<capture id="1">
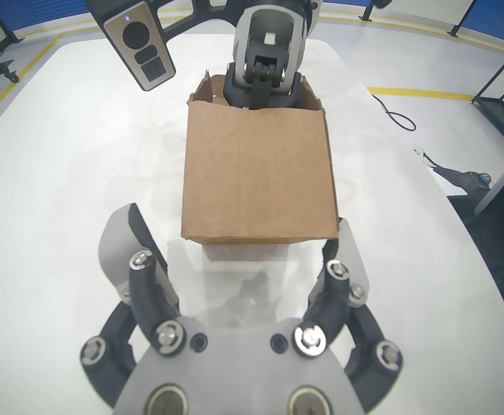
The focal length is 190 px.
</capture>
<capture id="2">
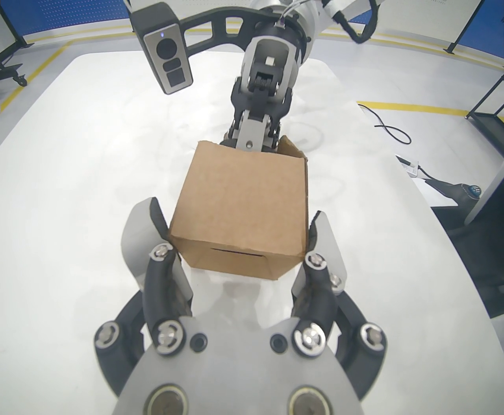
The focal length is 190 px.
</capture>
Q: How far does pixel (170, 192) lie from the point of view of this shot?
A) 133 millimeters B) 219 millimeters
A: B
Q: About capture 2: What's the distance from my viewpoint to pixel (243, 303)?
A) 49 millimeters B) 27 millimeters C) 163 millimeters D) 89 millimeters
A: C
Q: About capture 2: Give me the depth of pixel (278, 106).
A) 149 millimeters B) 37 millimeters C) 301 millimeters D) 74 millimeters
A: A
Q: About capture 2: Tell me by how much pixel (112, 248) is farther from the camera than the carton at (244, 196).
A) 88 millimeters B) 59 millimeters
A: B
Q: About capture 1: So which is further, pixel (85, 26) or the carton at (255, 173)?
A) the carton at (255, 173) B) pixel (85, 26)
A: B
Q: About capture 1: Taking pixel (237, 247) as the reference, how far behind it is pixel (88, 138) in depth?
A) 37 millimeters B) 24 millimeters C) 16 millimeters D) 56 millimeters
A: D
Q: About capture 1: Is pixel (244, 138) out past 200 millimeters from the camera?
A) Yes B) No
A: B
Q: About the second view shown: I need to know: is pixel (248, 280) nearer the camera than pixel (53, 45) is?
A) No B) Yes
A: B
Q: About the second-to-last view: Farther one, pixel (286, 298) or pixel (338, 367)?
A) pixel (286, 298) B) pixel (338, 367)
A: A
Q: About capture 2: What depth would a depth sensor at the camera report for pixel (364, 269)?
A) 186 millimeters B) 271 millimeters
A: A
